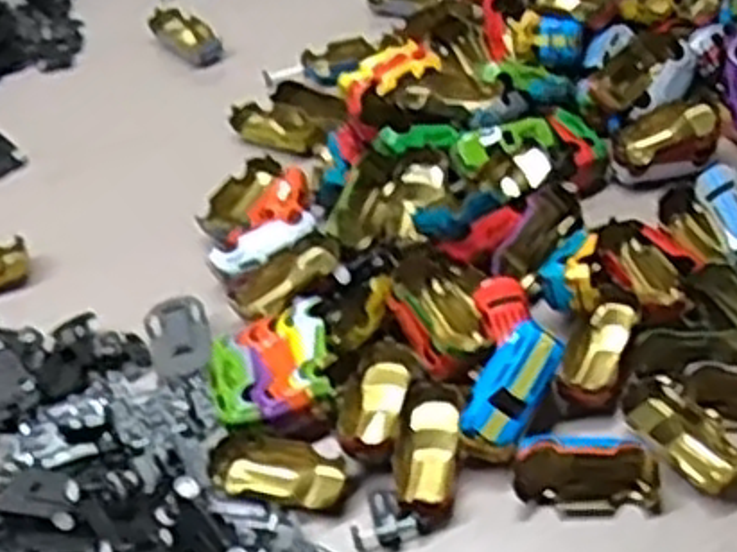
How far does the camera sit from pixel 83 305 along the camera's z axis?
2.073 feet

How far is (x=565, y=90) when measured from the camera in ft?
2.125

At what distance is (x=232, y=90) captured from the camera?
2.529 feet

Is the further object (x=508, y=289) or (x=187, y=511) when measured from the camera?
(x=508, y=289)

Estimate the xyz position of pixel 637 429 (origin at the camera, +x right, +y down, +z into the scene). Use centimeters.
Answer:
(13.0, 7.4, 50.4)

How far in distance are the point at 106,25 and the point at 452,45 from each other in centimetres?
28.8

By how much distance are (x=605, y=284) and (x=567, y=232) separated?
5.7cm

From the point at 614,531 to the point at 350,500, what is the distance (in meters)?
0.124

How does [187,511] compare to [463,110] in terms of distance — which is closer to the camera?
[187,511]

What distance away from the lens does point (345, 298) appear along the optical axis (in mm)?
559

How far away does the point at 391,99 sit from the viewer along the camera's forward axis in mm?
673

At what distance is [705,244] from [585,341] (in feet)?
0.331

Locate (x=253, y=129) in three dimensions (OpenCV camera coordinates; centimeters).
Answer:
(-7.3, -9.5, 71.3)

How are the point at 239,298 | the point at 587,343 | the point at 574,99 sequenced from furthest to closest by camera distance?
the point at 574,99, the point at 239,298, the point at 587,343

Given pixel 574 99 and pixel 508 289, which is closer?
pixel 508 289

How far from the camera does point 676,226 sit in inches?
23.44

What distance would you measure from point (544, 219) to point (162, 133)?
29.0 centimetres

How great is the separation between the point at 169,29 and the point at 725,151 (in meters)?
0.415

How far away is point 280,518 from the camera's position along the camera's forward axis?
49.5 centimetres

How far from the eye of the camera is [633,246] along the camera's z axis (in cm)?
57.5

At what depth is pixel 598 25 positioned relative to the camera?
0.687 meters

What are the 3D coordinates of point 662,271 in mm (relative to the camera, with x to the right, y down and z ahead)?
(159, -3, 564)

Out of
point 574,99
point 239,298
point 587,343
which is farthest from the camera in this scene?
point 574,99
